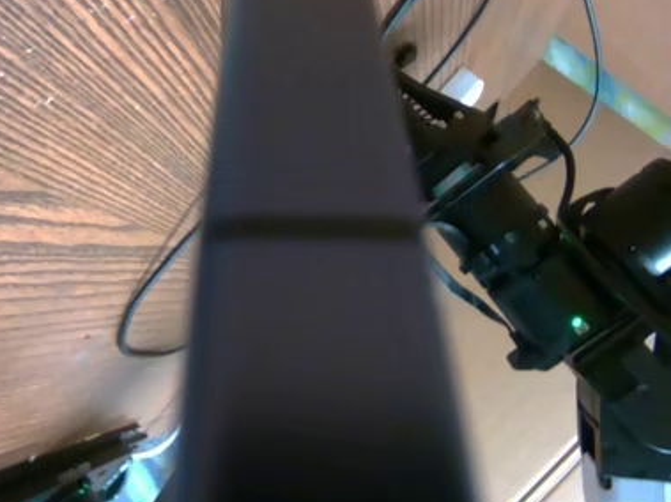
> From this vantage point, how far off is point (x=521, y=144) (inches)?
Approximately 13 inches.
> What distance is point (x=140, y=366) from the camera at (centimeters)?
Roughly 45 centimeters from the viewpoint.
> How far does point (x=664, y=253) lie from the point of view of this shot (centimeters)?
Roughly 33 centimeters.
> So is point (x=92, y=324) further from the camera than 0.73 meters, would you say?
no
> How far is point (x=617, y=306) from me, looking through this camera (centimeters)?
I'd say 33 centimeters.
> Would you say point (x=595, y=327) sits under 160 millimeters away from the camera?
no
